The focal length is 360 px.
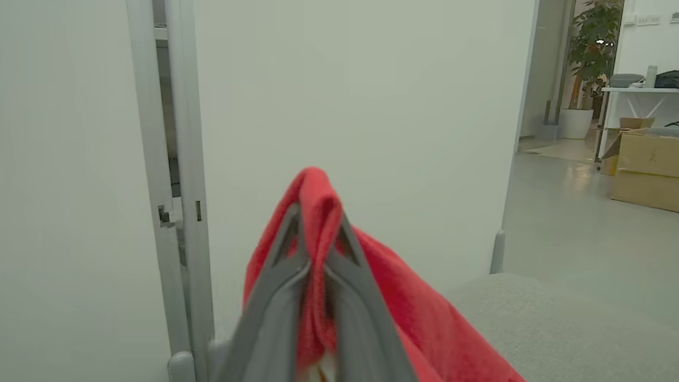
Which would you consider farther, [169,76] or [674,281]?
[674,281]

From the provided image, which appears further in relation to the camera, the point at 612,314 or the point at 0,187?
the point at 612,314

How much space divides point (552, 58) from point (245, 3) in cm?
430.6

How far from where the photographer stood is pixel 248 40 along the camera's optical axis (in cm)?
54.6

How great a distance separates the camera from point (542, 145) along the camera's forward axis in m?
4.080

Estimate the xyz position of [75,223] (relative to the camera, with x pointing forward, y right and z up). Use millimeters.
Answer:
(444, -359, -45)

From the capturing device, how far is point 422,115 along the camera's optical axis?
83.5 cm

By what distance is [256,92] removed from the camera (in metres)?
0.572

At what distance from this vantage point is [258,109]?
22.83 inches

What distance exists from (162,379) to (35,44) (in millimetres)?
538

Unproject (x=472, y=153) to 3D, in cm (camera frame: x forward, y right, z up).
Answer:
(99.1, 35.5, 10.2)

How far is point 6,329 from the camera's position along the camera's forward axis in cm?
41.3

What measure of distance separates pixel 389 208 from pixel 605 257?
1.315 m

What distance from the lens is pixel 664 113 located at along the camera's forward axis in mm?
2688

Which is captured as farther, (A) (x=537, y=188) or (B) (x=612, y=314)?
(A) (x=537, y=188)

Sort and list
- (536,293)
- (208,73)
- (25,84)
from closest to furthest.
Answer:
(25,84) → (208,73) → (536,293)

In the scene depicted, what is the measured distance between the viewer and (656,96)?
270.2 centimetres

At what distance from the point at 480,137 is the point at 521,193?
1.771 metres

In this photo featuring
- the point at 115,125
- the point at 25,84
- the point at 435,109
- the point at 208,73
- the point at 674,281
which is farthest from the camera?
the point at 674,281

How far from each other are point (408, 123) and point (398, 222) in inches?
9.06

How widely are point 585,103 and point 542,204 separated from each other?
2.349 m

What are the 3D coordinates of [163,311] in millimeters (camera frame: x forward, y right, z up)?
(546, -285, -196)

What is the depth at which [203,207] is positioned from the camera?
0.555 m
